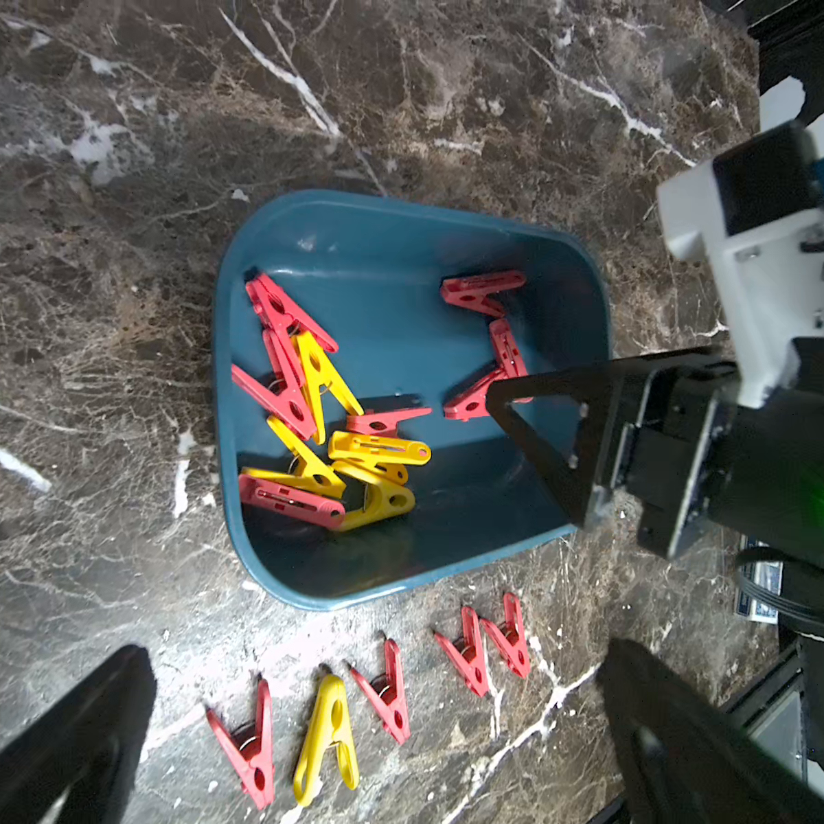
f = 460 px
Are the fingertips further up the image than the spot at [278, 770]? Yes.
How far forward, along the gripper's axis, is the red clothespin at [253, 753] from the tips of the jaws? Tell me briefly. Approx. 7.0 centimeters.
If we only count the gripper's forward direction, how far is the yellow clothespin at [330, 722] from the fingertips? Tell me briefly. Looks like 8.9 centimeters.
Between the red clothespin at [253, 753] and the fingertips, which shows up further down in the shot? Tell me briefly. In the shot, the red clothespin at [253, 753] appears further down.
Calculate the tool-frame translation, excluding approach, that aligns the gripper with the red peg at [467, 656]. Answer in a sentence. Move the gripper 6.4 centimeters to the right and 19.5 centimeters down.
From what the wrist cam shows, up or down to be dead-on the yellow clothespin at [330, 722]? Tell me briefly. It's down.
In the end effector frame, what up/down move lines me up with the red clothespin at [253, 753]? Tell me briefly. That's 16.5 centimeters down, gripper frame.
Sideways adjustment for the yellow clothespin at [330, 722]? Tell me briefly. From here, 2.3 centimeters to the left.
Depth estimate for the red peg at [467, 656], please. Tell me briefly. Looks like 31.0 centimeters.
